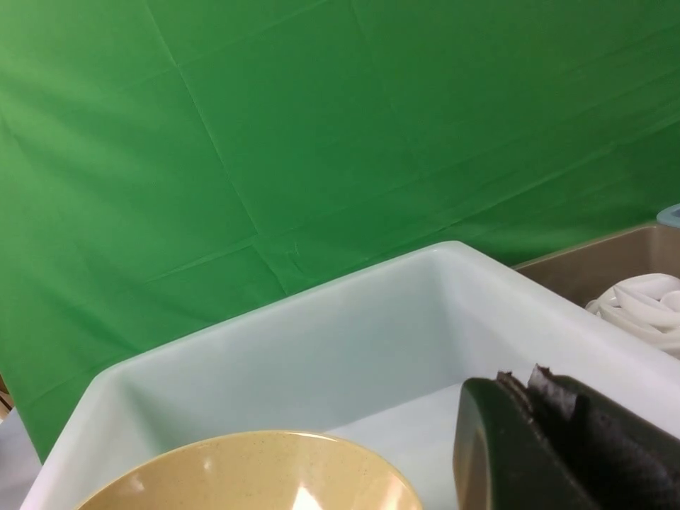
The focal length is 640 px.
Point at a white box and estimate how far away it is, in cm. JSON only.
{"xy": [347, 362], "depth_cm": 67.0}
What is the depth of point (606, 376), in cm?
38.7
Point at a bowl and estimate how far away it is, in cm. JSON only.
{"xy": [268, 469], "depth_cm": 45.2}
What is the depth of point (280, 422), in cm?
68.1
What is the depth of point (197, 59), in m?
0.649
